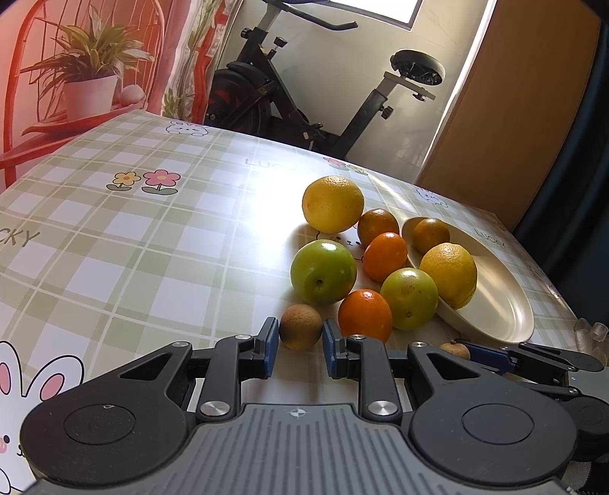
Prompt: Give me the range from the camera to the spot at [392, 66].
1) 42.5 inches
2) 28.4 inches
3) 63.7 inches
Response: 2)

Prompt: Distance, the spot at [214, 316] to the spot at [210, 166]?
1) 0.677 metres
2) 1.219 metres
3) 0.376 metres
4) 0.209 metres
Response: 4)

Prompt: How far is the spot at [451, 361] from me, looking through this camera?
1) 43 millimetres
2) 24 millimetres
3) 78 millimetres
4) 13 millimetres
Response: 3)

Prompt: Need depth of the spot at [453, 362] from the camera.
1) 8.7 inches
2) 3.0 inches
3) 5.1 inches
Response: 2)

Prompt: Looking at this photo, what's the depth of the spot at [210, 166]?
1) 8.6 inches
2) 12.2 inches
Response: 2)

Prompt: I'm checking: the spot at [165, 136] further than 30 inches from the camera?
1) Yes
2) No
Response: 2)

